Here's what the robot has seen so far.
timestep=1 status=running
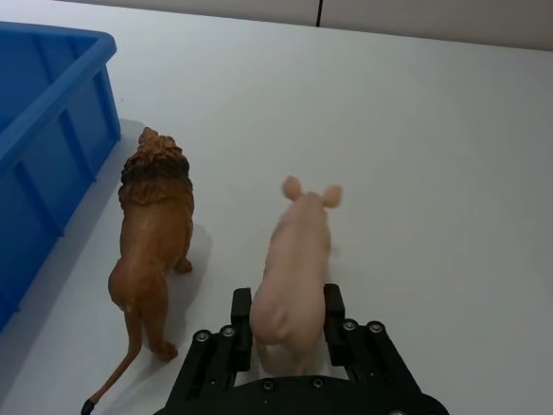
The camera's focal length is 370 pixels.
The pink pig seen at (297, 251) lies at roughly 163 millimeters from the camera.
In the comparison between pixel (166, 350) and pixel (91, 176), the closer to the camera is pixel (166, 350).
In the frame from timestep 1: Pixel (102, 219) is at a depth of 230 millimeters.
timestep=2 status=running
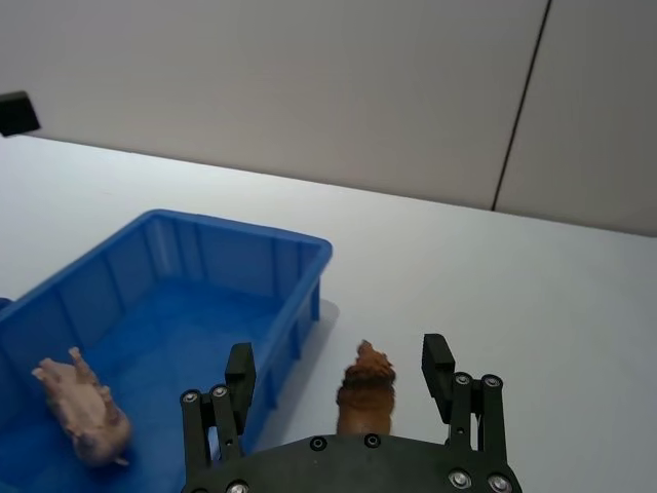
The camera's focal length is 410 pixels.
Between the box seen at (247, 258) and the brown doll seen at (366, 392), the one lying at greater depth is the box.
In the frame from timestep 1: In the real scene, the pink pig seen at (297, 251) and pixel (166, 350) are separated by 74 millimeters, point to point.
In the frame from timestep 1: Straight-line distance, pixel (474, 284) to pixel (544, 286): 43 millimeters.
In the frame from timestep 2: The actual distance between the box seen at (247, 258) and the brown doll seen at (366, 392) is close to 178 millimeters.
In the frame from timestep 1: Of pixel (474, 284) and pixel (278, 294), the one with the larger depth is pixel (474, 284).
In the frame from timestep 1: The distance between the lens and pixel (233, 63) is 386 millimeters.
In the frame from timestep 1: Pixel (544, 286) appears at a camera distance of 218 millimeters.
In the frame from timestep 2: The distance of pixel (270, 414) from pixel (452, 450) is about 207 millimeters.
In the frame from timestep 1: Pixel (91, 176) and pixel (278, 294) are 164 millimeters apart.
